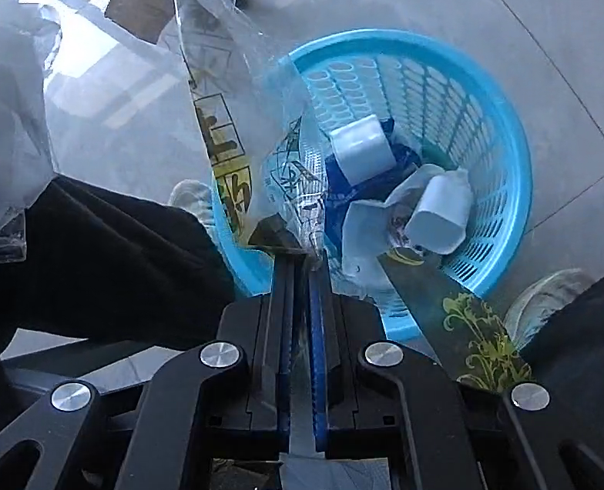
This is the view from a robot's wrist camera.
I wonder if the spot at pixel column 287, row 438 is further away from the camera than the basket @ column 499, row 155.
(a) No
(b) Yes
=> (a) No
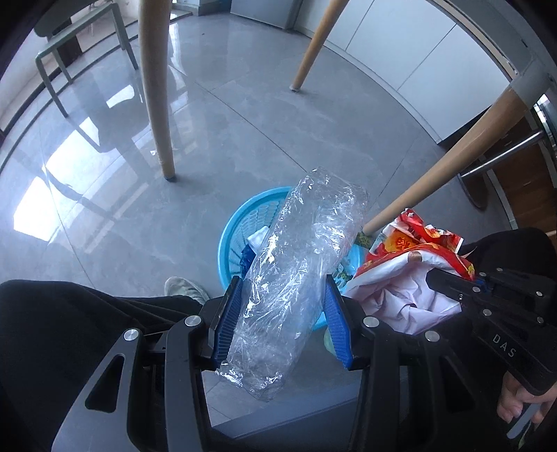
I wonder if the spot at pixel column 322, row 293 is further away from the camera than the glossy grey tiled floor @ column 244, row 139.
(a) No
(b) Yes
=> (a) No
